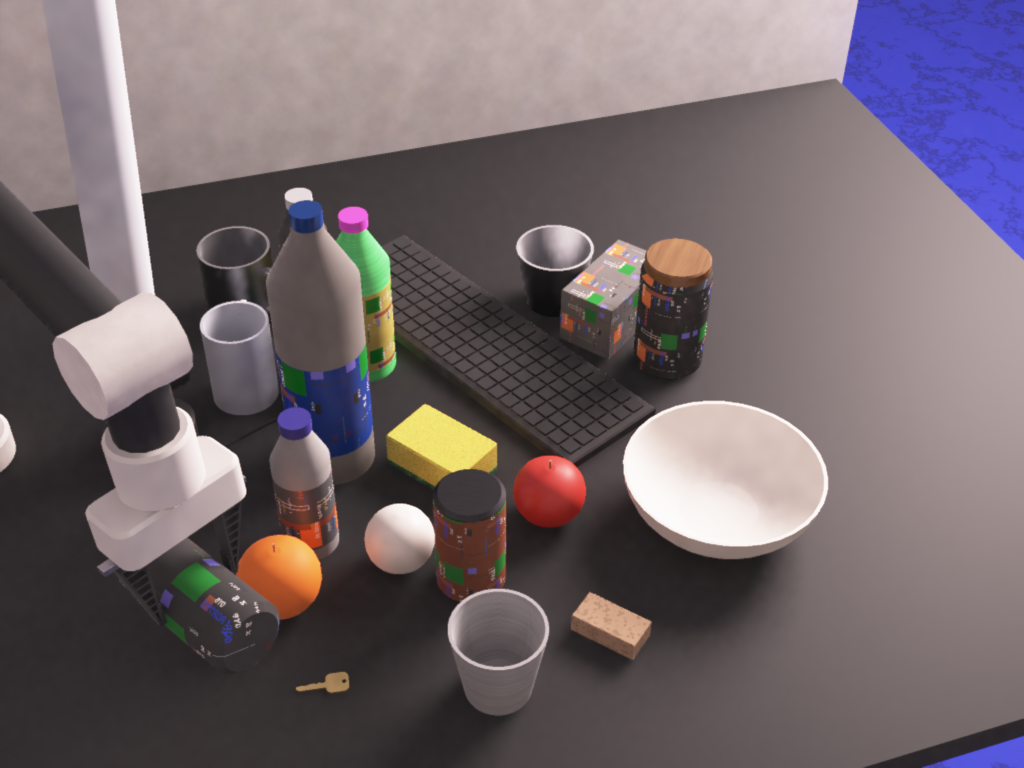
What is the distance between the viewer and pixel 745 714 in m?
1.174

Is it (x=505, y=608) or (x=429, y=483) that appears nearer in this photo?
(x=505, y=608)

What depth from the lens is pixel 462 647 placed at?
1.173 meters

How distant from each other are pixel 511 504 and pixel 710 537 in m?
0.202

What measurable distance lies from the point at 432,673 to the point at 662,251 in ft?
1.716

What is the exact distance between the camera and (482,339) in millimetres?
1528

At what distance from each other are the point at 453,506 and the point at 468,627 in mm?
107

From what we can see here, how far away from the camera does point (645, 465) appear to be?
1.363 metres

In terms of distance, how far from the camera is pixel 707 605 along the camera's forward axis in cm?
126.4

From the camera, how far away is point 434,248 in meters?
1.688

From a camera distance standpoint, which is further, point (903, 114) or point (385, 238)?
point (903, 114)

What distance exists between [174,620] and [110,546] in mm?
105

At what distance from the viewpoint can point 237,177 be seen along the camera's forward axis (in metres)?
1.805

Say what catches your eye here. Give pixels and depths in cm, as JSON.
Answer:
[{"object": "keyboard", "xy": [506, 360], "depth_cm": 150.1}, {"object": "box", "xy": [603, 301], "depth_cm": 149.5}]

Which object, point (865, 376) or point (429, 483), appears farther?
point (865, 376)

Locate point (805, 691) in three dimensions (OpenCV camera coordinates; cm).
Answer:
(26.2, 27.4, 119.2)

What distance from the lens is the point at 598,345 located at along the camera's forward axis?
5.004ft

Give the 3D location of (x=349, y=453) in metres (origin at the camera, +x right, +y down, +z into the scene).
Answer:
(-0.165, 0.071, 1.357)
